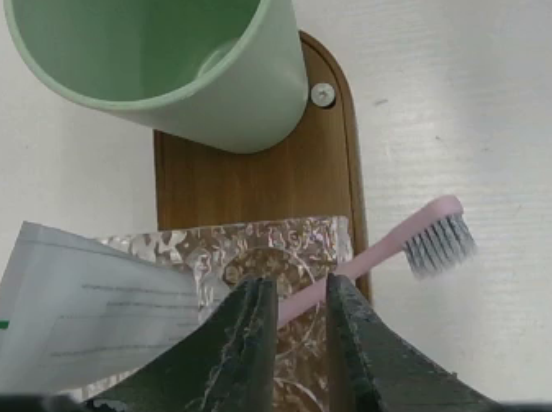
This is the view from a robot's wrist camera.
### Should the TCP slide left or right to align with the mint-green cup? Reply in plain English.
It's left for the mint-green cup.

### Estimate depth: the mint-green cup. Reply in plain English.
Somewhere near 10.2 inches.

